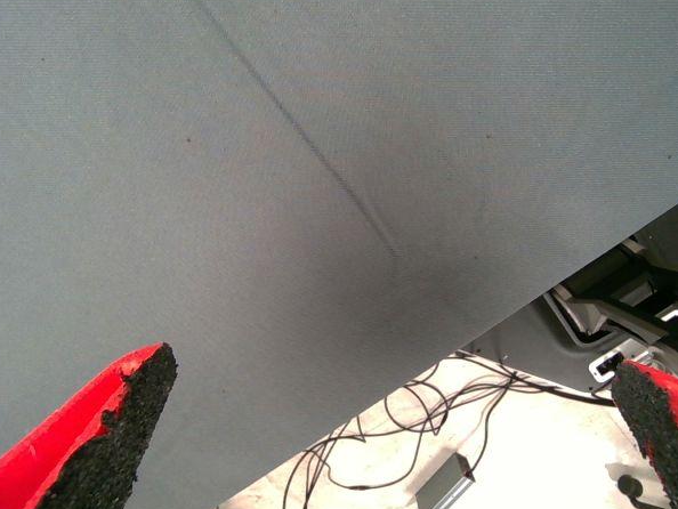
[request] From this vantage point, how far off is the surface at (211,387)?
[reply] Approx. 10.0 inches
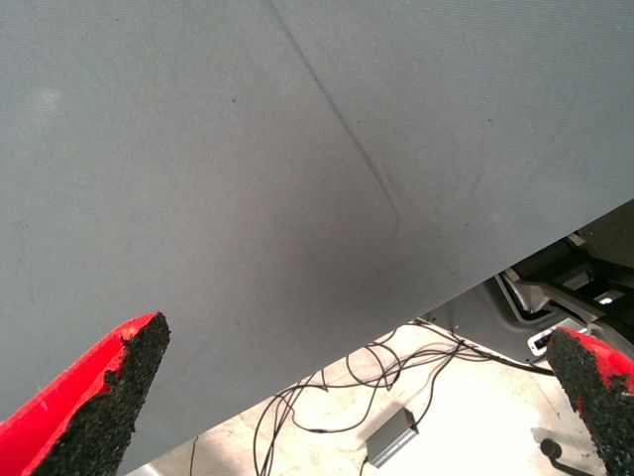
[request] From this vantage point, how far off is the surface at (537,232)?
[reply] Approx. 9.4 inches
